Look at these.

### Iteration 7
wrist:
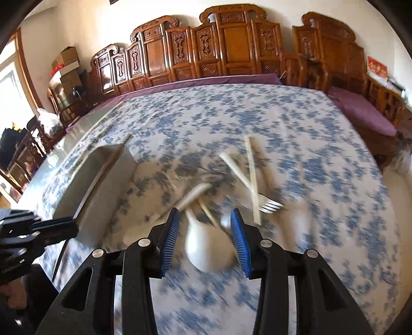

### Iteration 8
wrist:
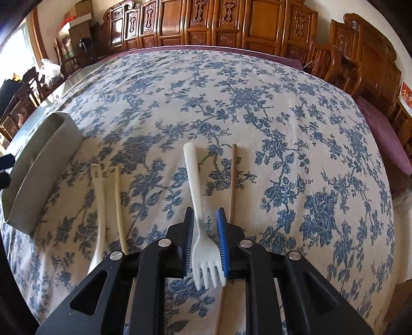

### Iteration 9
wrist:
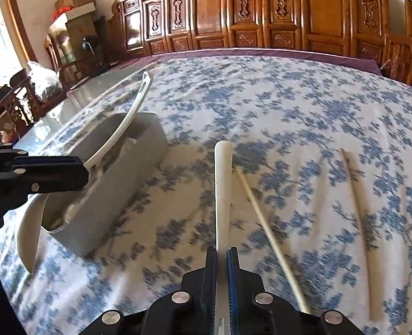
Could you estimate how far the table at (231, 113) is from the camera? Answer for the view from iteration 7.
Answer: The table at (231, 113) appears at a camera distance of 39.9 cm.
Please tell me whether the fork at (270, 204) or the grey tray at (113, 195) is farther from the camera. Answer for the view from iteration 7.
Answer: Out of the fork at (270, 204) and the grey tray at (113, 195), the one further from the camera is the grey tray.
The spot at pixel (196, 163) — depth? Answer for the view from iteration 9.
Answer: Looking through the camera, the spot at pixel (196, 163) is about 28.8 cm away.
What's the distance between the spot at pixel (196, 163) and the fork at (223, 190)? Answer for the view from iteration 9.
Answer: Measured point to point, the spot at pixel (196, 163) and the fork at (223, 190) are 14.9 cm apart.
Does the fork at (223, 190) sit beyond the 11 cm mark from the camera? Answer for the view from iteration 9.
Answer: yes
